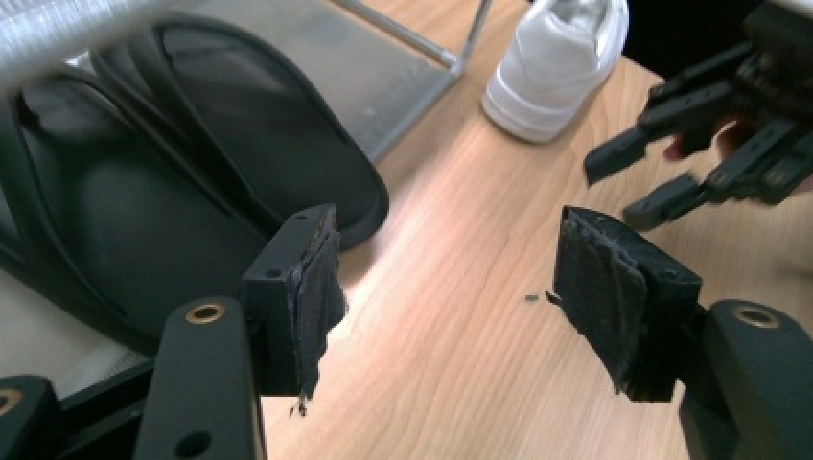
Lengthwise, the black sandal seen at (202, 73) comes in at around 21 centimetres.
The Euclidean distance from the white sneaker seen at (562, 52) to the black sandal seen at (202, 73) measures 27 centimetres.
